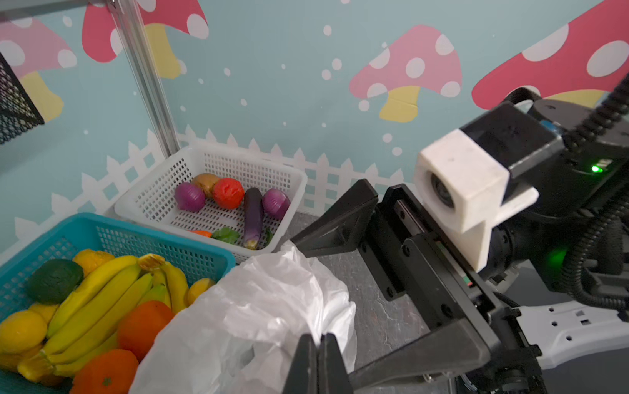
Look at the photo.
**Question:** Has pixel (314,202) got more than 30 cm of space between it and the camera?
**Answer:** Yes

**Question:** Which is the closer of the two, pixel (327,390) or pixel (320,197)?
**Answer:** Pixel (327,390)

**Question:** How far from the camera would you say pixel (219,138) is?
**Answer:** 67.2 cm

